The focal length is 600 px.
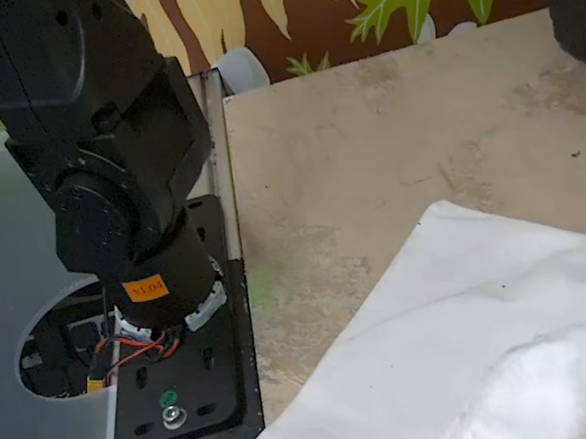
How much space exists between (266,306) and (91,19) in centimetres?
19.0

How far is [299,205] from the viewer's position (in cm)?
47.0

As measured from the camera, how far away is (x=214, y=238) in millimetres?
453

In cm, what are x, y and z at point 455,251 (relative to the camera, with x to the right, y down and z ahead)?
(10.9, 2.0, 38.3)

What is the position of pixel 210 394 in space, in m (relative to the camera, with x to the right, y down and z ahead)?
(-0.045, 0.095, 0.349)

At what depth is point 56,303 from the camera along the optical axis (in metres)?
0.449

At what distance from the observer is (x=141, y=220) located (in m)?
0.317

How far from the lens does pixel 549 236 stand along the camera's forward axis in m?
0.363

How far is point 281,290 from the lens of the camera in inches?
16.08

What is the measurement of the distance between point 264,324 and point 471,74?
300 millimetres

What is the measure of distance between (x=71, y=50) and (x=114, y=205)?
0.212 ft

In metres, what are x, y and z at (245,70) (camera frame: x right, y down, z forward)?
(-0.042, -0.140, 0.660)

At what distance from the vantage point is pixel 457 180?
0.444 meters

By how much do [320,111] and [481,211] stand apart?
19.9 cm

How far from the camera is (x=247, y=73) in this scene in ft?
2.173

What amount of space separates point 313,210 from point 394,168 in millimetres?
72

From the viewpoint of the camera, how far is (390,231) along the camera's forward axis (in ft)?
1.387
